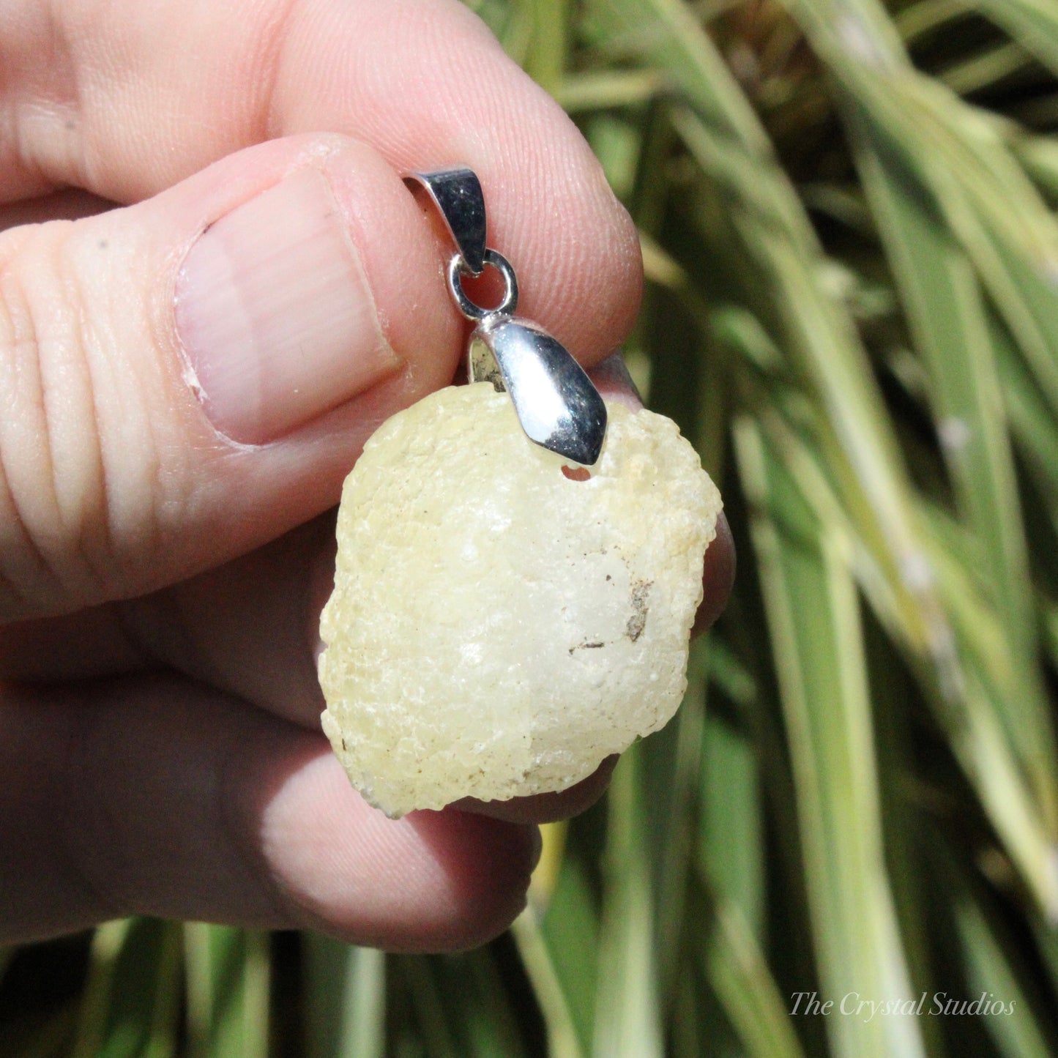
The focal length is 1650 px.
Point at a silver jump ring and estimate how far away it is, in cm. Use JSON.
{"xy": [470, 304], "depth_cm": 9.3}
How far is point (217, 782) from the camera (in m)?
0.116
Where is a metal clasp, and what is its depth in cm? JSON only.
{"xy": [514, 337], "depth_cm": 9.0}
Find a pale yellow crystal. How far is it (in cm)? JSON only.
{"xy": [507, 602], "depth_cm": 8.4}
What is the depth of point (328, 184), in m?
0.089
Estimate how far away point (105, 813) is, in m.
0.119
